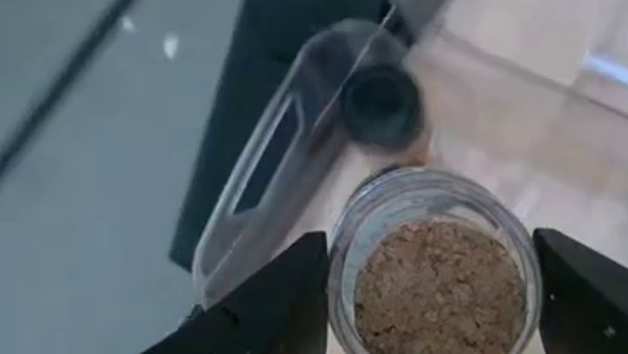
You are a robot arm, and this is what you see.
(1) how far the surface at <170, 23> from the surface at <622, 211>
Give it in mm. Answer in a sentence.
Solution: The surface at <170, 23> and the surface at <622, 211> sit about 1390mm from each other.
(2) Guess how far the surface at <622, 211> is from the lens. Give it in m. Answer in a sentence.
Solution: The surface at <622, 211> lies at roughly 0.321m from the camera.
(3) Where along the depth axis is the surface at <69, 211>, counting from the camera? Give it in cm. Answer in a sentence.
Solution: The range from the camera to the surface at <69, 211> is 144.6cm.
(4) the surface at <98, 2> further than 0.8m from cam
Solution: yes
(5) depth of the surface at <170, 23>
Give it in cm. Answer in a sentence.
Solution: The z-distance from the camera to the surface at <170, 23> is 151.3cm.
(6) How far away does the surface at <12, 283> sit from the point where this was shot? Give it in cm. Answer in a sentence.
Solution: The surface at <12, 283> sits 143.9cm from the camera.
